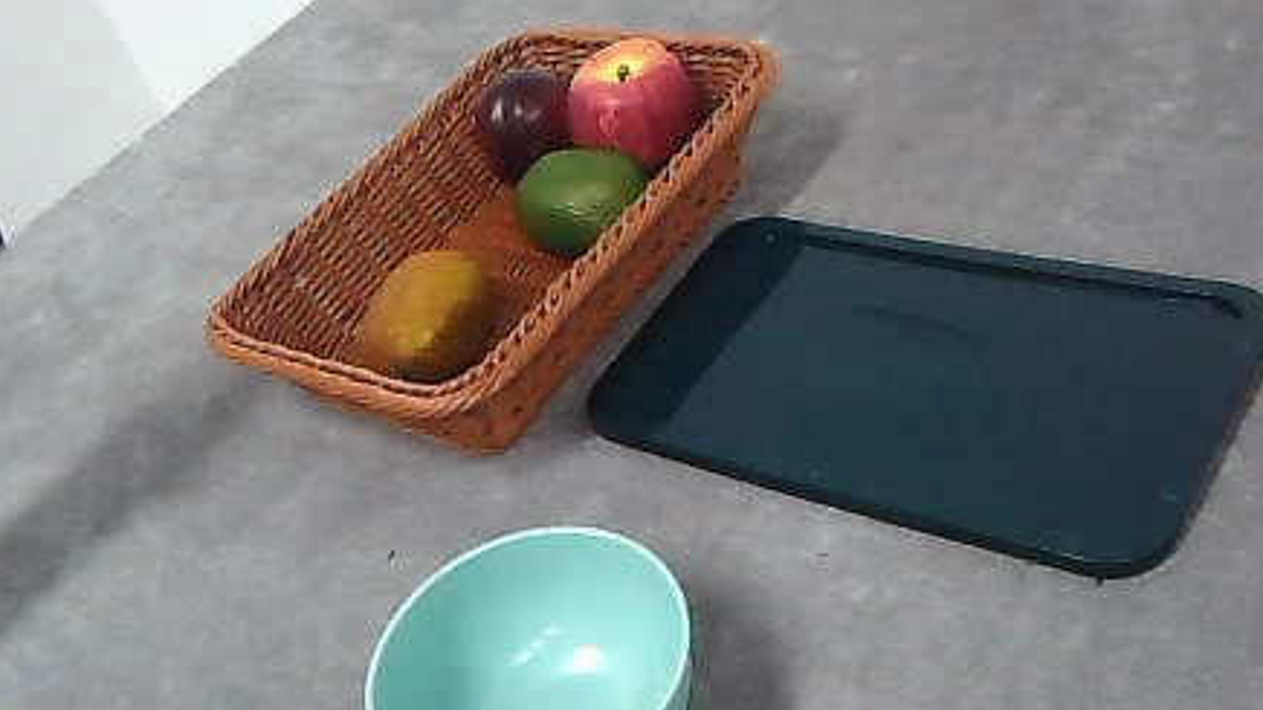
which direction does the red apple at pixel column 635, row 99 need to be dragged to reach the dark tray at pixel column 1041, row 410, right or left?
Right.
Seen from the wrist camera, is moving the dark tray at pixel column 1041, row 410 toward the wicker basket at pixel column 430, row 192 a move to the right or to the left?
Left.
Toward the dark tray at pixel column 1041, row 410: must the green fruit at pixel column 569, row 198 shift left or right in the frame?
Right.
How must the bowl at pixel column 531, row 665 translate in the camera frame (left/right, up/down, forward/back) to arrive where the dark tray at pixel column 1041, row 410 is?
Right: 20.8 cm, up: 10.0 cm, forward: 3.9 cm.
